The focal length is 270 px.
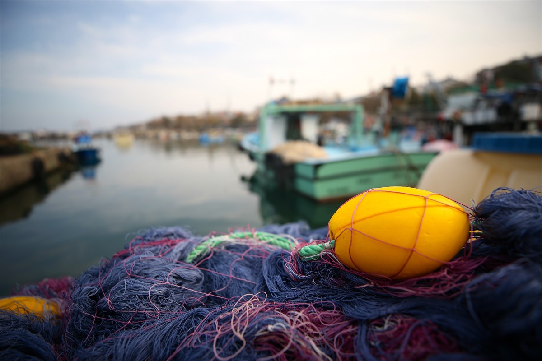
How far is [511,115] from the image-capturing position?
54.3 feet

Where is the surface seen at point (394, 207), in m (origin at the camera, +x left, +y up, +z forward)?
(-0.70, -0.15, 1.53)

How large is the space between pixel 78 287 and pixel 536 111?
72.1ft

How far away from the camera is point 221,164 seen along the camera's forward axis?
19641 millimetres

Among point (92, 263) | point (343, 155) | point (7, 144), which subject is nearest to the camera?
point (92, 263)

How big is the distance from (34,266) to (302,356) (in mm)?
6307

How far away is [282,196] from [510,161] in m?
6.92

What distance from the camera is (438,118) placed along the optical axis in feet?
67.6

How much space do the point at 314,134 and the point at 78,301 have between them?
437 inches

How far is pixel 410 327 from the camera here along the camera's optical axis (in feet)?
4.00

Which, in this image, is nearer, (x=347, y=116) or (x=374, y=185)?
(x=374, y=185)

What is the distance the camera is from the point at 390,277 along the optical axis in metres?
1.55

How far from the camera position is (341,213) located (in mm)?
1728

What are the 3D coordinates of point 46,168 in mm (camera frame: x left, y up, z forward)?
(14232, 787, 17125)

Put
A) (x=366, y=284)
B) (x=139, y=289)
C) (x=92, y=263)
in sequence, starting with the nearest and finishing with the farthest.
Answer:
(x=366, y=284), (x=139, y=289), (x=92, y=263)

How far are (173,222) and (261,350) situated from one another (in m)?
6.76

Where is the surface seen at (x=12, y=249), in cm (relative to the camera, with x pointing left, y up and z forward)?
(586, -157, 612)

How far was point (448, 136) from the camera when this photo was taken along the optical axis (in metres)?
19.5

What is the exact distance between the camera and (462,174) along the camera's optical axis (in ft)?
13.3

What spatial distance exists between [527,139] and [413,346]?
3562mm

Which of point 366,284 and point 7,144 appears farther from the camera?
point 7,144

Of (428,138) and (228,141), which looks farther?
(228,141)

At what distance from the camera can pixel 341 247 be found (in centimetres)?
164
